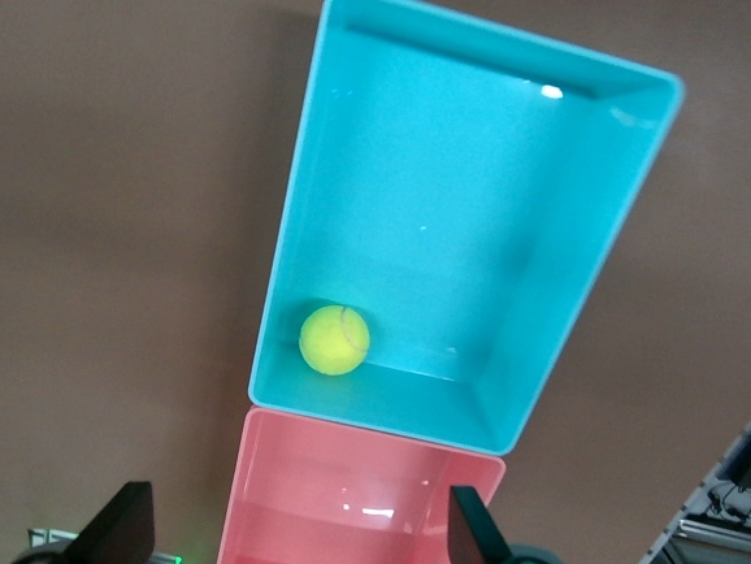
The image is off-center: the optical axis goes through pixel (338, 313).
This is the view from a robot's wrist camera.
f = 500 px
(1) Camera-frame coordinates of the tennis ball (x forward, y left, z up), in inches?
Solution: (17.6, 0.1, -0.9)
